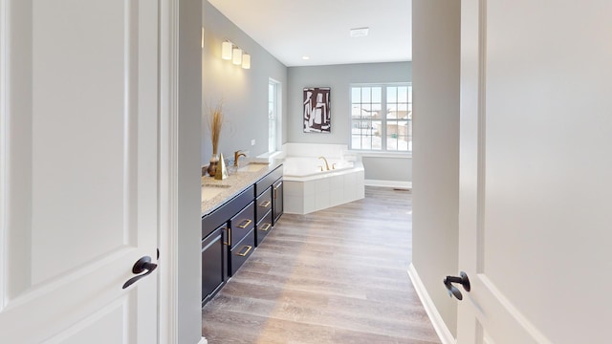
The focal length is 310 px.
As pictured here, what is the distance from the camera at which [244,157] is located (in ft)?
14.1

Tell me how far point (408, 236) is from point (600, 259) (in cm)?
332

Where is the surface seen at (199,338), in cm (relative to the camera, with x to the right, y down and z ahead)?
(-58, 90, 167)

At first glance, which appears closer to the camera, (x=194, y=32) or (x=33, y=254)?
(x=33, y=254)

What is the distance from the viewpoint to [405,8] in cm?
349

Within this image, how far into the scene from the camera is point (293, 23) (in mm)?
3994

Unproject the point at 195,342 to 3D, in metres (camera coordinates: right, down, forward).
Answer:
(-0.58, 0.90, 1.63)

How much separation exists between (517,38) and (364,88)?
621 cm

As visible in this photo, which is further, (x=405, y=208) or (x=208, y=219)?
(x=405, y=208)

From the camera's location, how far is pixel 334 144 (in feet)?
22.2

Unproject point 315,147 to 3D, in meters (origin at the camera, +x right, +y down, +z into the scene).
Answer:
(0.20, -0.54, 6.81)

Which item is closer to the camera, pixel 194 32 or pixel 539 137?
pixel 539 137

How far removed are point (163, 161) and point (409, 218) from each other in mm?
3785

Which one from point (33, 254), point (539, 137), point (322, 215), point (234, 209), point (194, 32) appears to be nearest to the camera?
point (539, 137)

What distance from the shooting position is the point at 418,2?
2363 mm

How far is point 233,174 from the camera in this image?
11.3 ft

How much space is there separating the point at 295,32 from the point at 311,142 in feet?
9.32

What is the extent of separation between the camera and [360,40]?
479 cm

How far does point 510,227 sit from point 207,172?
3.01 metres

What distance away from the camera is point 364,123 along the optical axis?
6727 millimetres

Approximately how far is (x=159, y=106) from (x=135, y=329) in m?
0.78

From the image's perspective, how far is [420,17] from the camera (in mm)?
2328

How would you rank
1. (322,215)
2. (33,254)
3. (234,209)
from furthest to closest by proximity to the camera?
(322,215), (234,209), (33,254)
